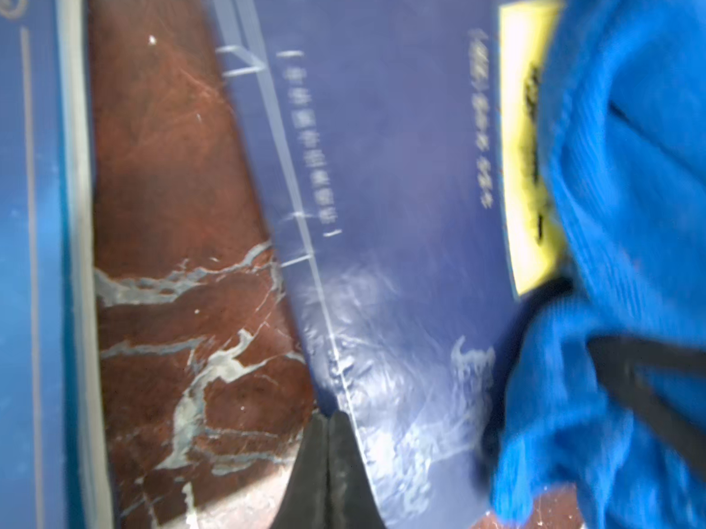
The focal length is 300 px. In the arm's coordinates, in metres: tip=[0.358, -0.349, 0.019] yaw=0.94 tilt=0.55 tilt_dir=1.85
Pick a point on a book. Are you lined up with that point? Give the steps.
Book: pixel (1, 433)
Where the gripper would land: (322, 416)
Offset right in the picture ≈ -0.075 m
Offset up in the picture ≈ 0.017 m, after correcting for the viewing angle (in raw pixels, the point is below the landing spot)
Picture right, in the arm's axes = (cos(yaw), sin(yaw)) = (cos(0.94), sin(0.94)) = (0.590, 0.808)
Picture up, in the arm's axes = (-sin(yaw), cos(yaw)) = (-0.808, 0.590)
Move = offset right × picture right + offset up × picture up = -0.075 × (0.590, 0.808) + 0.017 × (-0.808, 0.590) = (-0.058, -0.051) m
Target = tip + move = (0.358, -0.349) + (-0.058, -0.051) = (0.300, -0.400) m
Distance to move = √((-0.058)² + (-0.051)²) = 0.077 m
Lined up (within 0.02 m)? 0.077 ≥ 0.02, so no
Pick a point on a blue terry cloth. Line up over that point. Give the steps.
Blue terry cloth: pixel (651, 108)
Where the gripper would land: (322, 416)
Offset right in the picture ≈ 0.101 m
Offset up in the picture ≈ 0.095 m
Picture right, in the arm's axes = (cos(yaw), sin(yaw)) = (cos(0.94), sin(0.94)) = (0.590, 0.808)
Picture up, in the arm's axes = (-sin(yaw), cos(yaw)) = (-0.808, 0.590)
Move = offset right × picture right + offset up × picture up = 0.101 × (0.590, 0.808) + 0.095 × (-0.808, 0.590) = (-0.017, 0.138) m
Target = tip + move = (0.358, -0.349) + (-0.017, 0.138) = (0.341, -0.211) m
Distance to move = √((-0.017)² + 0.138²) = 0.139 m
Lined up already (within 0.02 m)? 0.139 ≥ 0.02, so no
